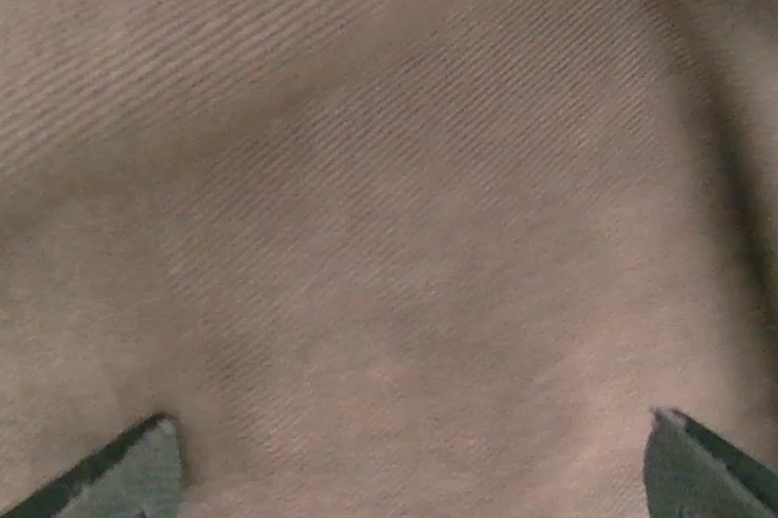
<question>Quick check: fingertips to the brown cloth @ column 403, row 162, along the approach axis, how far?</question>
<answer>3.0 cm in the pointing direction.</answer>
<question>Gripper needs to face the brown cloth. What's the shift across and up/down?</question>
<answer>Slide 0.2 cm to the left and 3.5 cm up.</answer>
